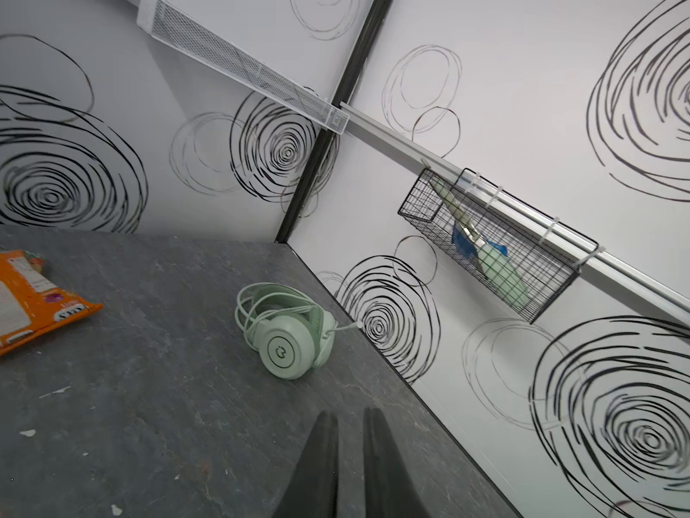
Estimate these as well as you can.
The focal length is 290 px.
### How far from the camera would you say the surface at column 597, row 347 is? Measure in millimetres.
Roughly 487 mm from the viewpoint.

### How far from the camera would you say the surface at column 382, row 380 is? Measure in millimetres.
Roughly 626 mm from the viewpoint.

### How far from the camera would you say the surface at column 374, row 85 is? Measure in millimetres.
Roughly 783 mm from the viewpoint.

### How far from the camera would you say the green headphones at column 288, row 345 is? Measure in millimetres.
Roughly 469 mm from the viewpoint.

### How far from the camera would you say the surface at column 56, row 85 is? Measure in millimetres.
Roughly 479 mm from the viewpoint.

### How far from the camera would you say the surface at column 402, row 90 is? Measure in millimetres.
Roughly 730 mm from the viewpoint.

### Quick one: depth of the surface at column 319, row 330? Measure in millimetres.
Depth: 506 mm.

### What's the depth to the surface at column 38, row 73? Measure in millimetres.
Approximately 460 mm.

